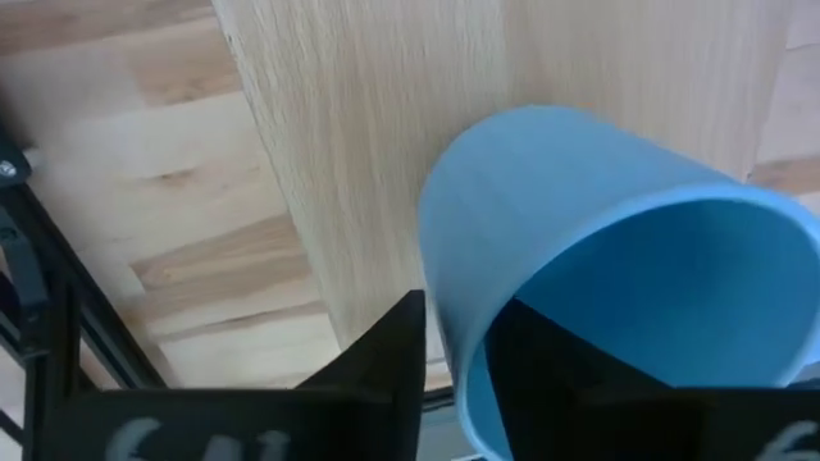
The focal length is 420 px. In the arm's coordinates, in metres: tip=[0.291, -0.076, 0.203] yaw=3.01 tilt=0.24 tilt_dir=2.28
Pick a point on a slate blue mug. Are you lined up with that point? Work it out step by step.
Slate blue mug: at (577, 222)
Going straight down, the gripper lands at: (452, 306)
Error right in the image ≈ 0.019 m
Error up in the image ≈ 0.032 m
Image right, in the arm's axes = (cos(yaw), sin(yaw)) = (cos(3.01), sin(3.01)) = (-0.991, 0.131)
Image up, in the arm's axes = (-sin(yaw), cos(yaw)) = (-0.131, -0.991)
Move = error right × image right + error up × image up = 0.019 × (-0.991, 0.131) + 0.032 × (-0.131, -0.991) = (-0.023, -0.029) m
New position = tip + move = (0.291, -0.076) + (-0.023, -0.029) = (0.268, -0.105) m
Distance to move = √((-0.023)² + (-0.029)²) = 0.037 m
Lined up (within 0.02 m)? 0.037 ≥ 0.02, so no
